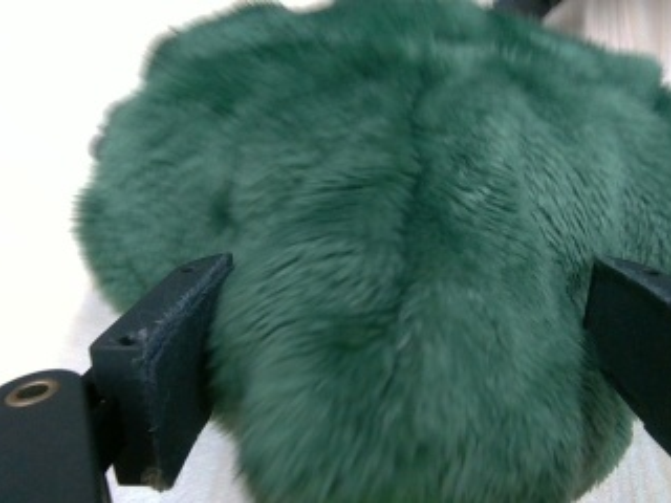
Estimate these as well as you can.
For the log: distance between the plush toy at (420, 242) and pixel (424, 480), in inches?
1.5 in
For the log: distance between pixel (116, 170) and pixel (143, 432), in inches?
2.5 in
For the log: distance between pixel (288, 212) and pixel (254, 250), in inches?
0.4 in
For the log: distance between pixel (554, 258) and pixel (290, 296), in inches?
1.9 in
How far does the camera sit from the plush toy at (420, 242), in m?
0.078 m
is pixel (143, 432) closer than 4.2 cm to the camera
no
